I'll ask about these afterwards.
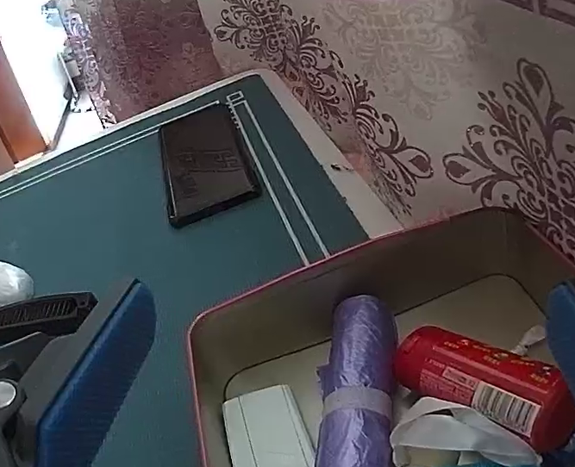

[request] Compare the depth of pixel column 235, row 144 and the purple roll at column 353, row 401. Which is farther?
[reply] pixel column 235, row 144
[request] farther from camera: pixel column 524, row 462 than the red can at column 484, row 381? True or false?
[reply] false
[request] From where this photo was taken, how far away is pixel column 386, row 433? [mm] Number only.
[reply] 213
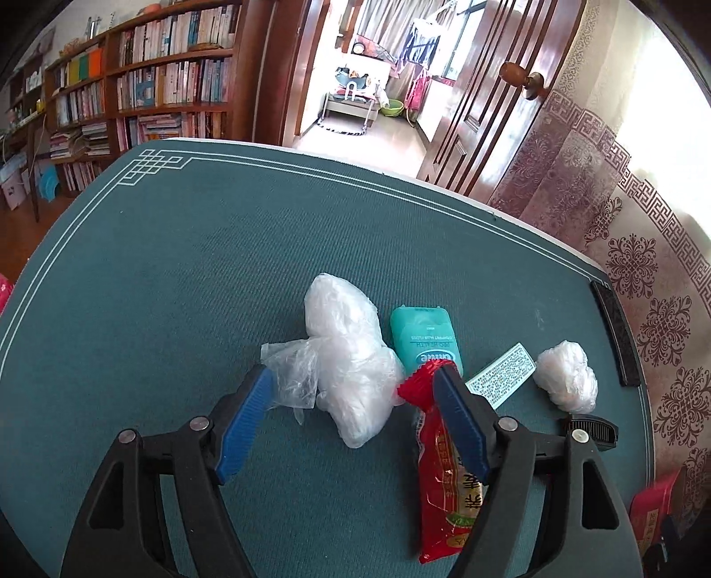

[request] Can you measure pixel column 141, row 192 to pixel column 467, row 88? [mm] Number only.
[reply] 1098
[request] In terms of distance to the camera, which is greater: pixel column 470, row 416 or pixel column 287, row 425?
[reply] pixel column 287, row 425
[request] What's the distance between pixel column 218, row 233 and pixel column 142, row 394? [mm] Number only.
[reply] 126
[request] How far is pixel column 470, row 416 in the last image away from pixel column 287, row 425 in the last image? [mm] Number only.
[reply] 89
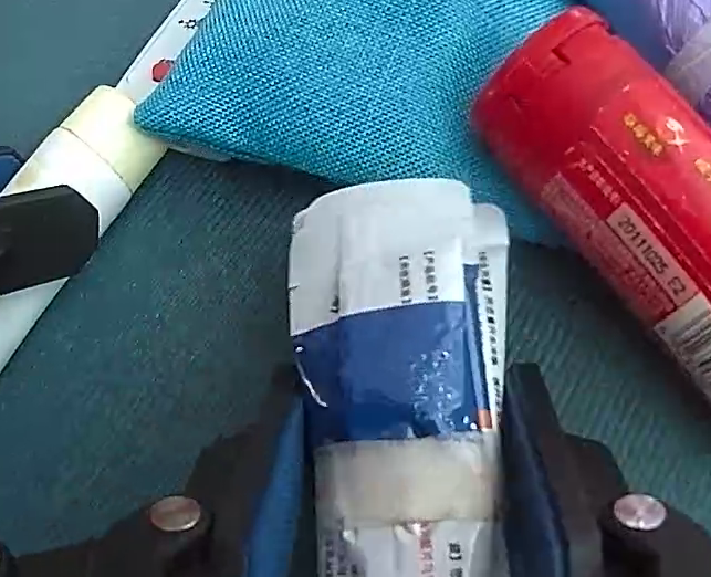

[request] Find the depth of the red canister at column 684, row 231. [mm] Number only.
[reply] 103
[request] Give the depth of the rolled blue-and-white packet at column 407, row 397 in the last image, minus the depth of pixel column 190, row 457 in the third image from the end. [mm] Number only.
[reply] -161
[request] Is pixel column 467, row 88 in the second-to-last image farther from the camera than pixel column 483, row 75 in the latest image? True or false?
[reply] true
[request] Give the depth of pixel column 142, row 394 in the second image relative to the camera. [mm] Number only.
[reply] 108
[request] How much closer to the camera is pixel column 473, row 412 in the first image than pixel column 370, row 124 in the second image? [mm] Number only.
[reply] 2643
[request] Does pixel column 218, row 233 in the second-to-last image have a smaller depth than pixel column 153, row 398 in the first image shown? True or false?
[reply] true
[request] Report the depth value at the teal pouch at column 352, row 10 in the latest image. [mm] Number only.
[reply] 134
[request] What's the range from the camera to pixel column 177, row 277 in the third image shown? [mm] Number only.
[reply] 149
